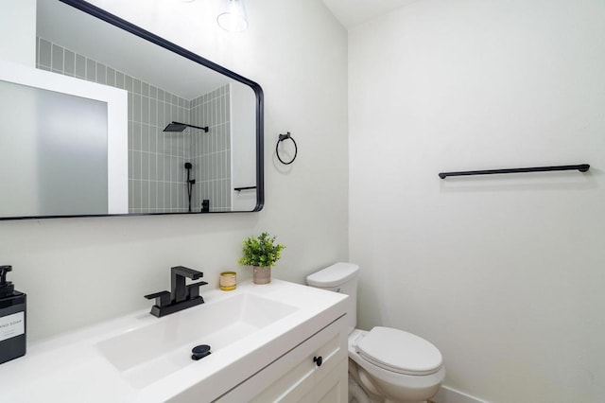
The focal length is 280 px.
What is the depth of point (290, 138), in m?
1.396
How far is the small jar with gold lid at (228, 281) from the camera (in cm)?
108.4
